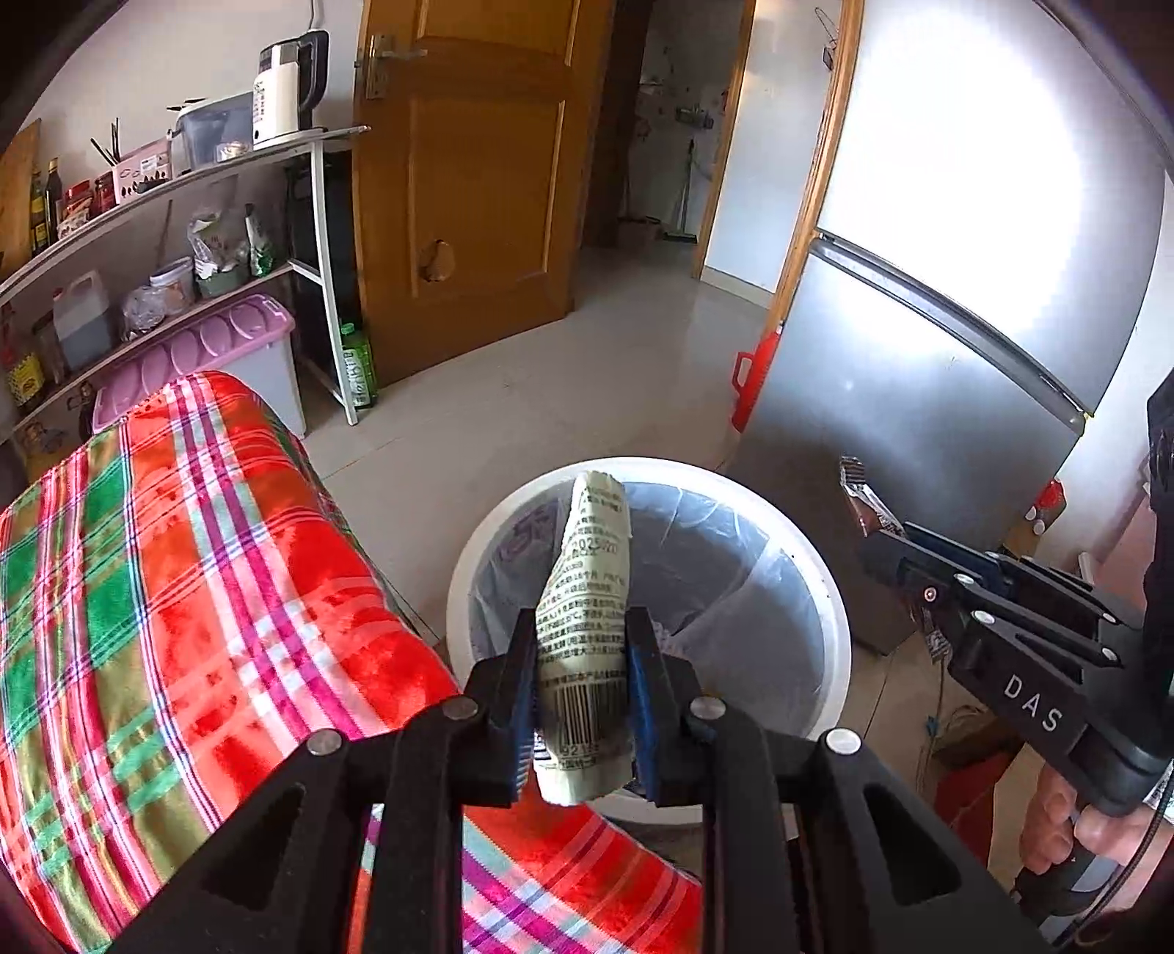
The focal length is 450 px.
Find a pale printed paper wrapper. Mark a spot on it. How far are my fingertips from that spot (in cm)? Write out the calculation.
Where the fingertips would meet: pixel (579, 623), depth ≈ 13.1 cm
Pale printed paper wrapper: pixel (585, 740), depth ≈ 9.2 cm
Forward = object depth - fingertip depth = 9.2 - 13.1 = -3.9 cm
Right of the fingertips ≈ 0.1 cm
Down from the fingertips ≈ 1.8 cm
Distance = sqrt(forward^2 + right^2 + down^2) = sqrt((-3.9)^2 + 0.1^2 + 1.8^2) = 4.3 cm
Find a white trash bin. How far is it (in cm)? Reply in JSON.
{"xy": [735, 591], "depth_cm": 33.3}
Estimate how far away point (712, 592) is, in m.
0.36
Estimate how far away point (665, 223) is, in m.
2.93
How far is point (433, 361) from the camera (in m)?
1.24
